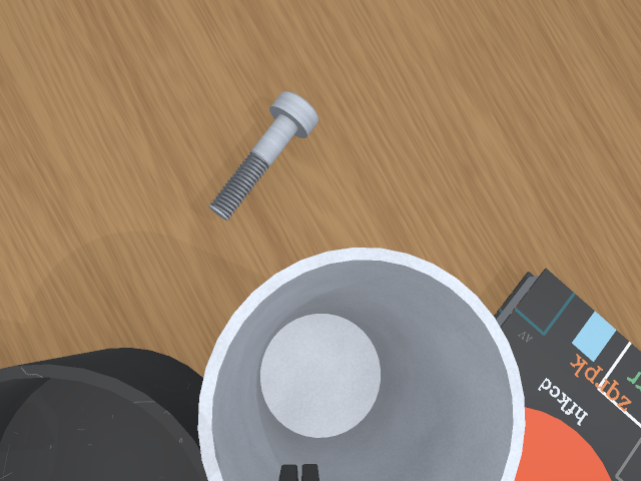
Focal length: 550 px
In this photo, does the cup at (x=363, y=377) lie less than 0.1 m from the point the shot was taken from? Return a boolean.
false
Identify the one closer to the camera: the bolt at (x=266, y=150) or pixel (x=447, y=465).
pixel (x=447, y=465)
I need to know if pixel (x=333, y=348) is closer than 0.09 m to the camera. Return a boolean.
false
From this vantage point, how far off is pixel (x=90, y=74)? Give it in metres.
~0.226 m
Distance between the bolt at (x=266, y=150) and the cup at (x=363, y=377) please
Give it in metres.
~0.097 m
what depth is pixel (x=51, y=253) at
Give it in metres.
~0.214 m
